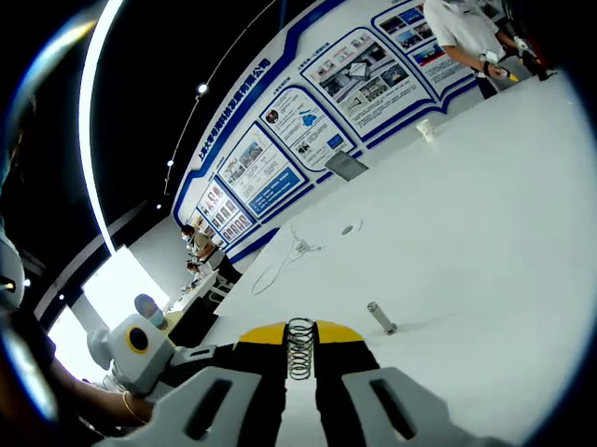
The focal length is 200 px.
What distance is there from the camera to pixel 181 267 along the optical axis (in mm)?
4085

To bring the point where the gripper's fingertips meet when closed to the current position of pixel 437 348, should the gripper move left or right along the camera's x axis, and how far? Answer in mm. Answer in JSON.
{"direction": "right", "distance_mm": 137}

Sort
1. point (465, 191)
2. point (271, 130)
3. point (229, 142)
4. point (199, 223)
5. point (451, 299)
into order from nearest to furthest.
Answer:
point (451, 299)
point (465, 191)
point (271, 130)
point (229, 142)
point (199, 223)

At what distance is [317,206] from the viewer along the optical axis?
1.110 metres

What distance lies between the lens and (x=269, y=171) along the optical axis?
2.582m

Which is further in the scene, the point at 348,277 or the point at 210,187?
the point at 210,187

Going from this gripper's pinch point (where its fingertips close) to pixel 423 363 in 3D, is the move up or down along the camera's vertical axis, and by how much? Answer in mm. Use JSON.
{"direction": "down", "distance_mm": 75}

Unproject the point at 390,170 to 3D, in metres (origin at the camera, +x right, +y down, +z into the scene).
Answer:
(0.356, -0.239, 0.707)

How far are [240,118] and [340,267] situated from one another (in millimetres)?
2583

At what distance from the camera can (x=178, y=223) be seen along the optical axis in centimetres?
434.4

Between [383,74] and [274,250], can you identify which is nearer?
[274,250]

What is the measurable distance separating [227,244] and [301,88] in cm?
329.9

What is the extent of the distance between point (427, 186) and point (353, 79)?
1856 millimetres

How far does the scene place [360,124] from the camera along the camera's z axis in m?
1.816

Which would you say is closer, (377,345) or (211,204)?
(377,345)

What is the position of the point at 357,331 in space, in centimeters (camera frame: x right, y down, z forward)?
(7.9, 14.4, 24.2)

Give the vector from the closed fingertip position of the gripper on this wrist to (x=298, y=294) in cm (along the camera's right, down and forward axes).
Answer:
(-1.3, 9.3, 32.6)

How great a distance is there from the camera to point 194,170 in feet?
10.166

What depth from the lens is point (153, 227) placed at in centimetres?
388.7

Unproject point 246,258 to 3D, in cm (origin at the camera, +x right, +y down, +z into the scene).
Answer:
(-116.4, 59.5, 399.2)

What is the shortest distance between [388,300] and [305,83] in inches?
89.42

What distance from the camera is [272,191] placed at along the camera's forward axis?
2760 millimetres

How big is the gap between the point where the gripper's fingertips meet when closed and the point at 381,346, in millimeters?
141

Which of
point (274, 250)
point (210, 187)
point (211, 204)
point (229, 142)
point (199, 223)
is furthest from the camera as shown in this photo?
point (199, 223)

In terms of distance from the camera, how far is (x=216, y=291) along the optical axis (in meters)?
2.115

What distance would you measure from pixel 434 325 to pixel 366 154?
2.145 metres

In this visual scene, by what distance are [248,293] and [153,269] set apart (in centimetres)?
438.8
